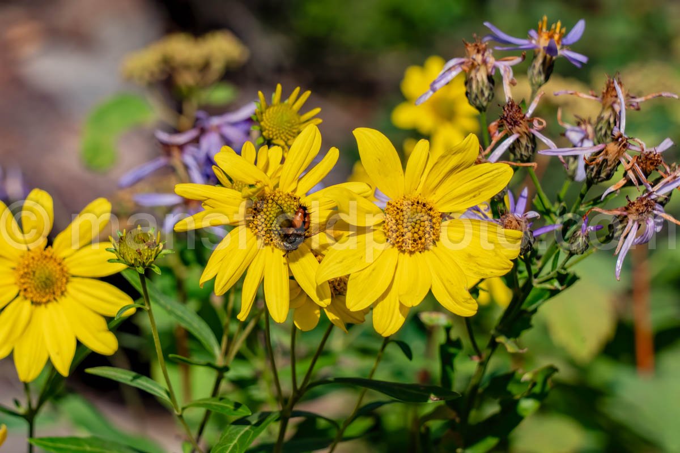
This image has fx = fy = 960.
> Estimate the distance from the camera to the yellow-green disc florets at (139, 248). A rough figure will do.
209mm
> In the actual world, the yellow flower at (418, 232) is how far from the yellow-green disc florets at (139, 248)? A rough figure will do.
62mm
> If you measured from the camera, would the yellow flower at (418, 232) or the surface at (191, 276) be closer?
the yellow flower at (418, 232)
> Estimate the camera's range to the green leaf at (395, 390). A rough figure will do.
225mm
> Are the camera and the surface at (267, 115) separated by more than 100mm? Write 1 for yes and 0 for no.
1
> Give an estimate of the distance between the green leaf at (395, 390) and the surface at (484, 251). A rough figure will do.
40mm
> Is the surface at (261, 238) at less than 400mm from the camera? Write 1 for yes and 0 for no.
1
